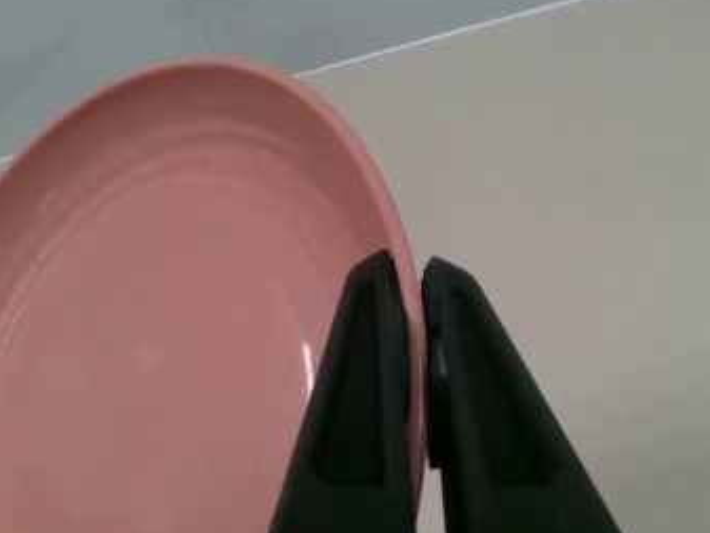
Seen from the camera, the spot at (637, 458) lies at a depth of 306 millimeters.
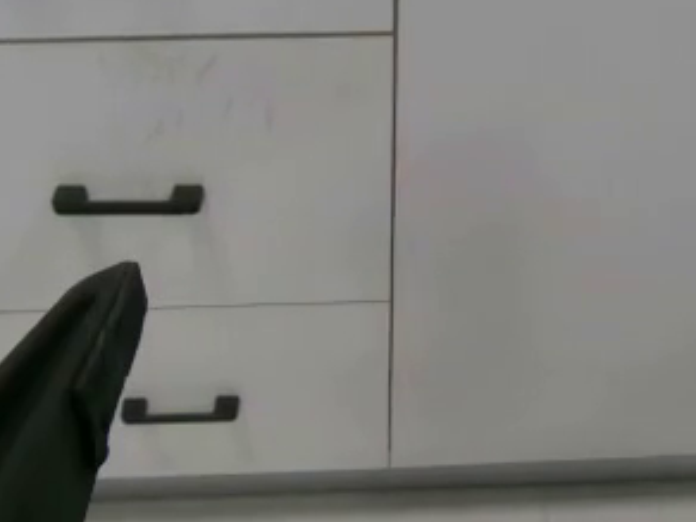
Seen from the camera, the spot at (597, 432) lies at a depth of 720 millimeters.
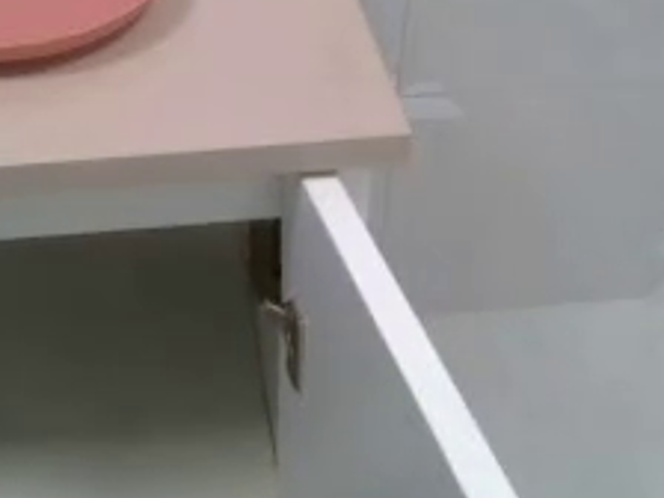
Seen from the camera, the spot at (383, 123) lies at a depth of 441 millimeters.
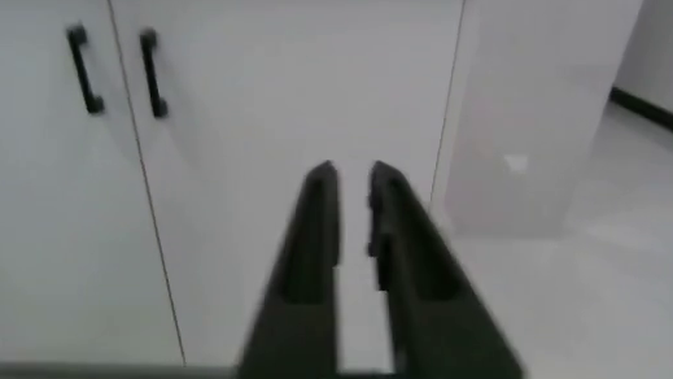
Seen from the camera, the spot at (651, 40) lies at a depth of 1928 millimeters.
